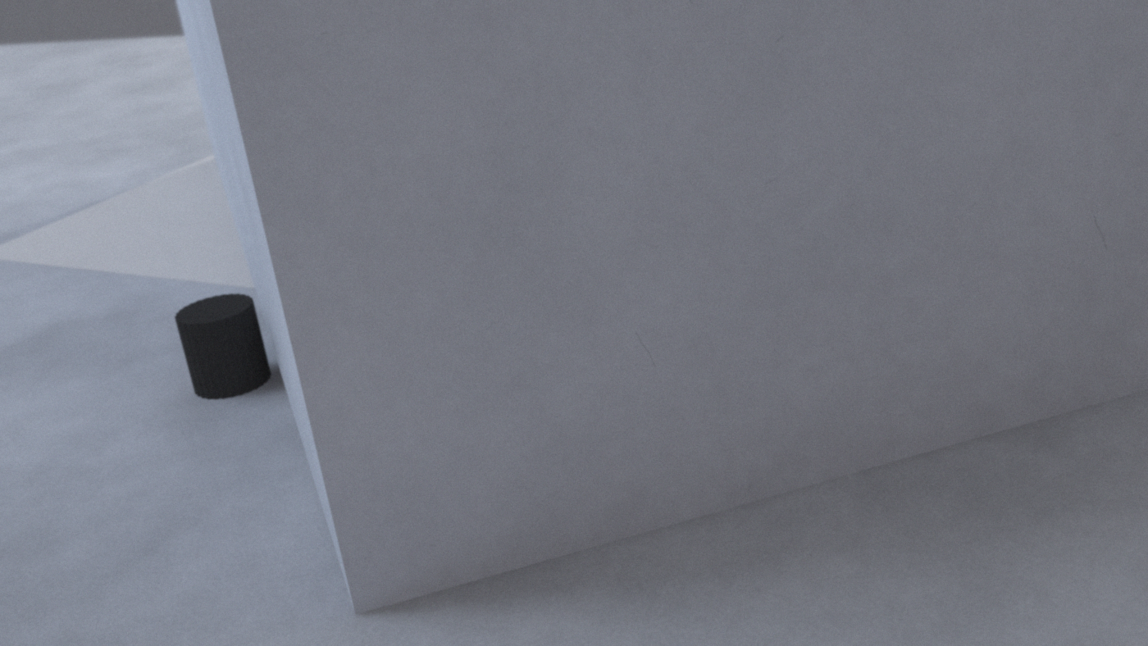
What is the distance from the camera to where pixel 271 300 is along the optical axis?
0.330 meters

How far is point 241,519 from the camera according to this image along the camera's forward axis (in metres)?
0.343

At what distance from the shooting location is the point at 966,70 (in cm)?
29.7

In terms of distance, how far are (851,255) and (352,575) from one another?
117 millimetres

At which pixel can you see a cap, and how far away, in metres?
(223, 346), 0.404 metres

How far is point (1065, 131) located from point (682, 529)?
11.2 centimetres

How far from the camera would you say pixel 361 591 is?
29.6 cm

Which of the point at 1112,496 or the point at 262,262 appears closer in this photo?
the point at 1112,496

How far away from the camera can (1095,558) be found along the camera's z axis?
0.912 feet

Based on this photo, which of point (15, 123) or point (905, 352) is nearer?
point (905, 352)

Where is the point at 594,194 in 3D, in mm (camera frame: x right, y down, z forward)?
(4, -24, 283)

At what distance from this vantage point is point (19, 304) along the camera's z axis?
1.676 feet

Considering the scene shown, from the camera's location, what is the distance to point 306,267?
272 mm

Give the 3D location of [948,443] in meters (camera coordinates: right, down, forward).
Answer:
(0.080, 0.026, 0.325)

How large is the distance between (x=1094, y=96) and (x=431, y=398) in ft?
0.481

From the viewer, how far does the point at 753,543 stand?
11.83 inches

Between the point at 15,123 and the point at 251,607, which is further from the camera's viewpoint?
the point at 15,123
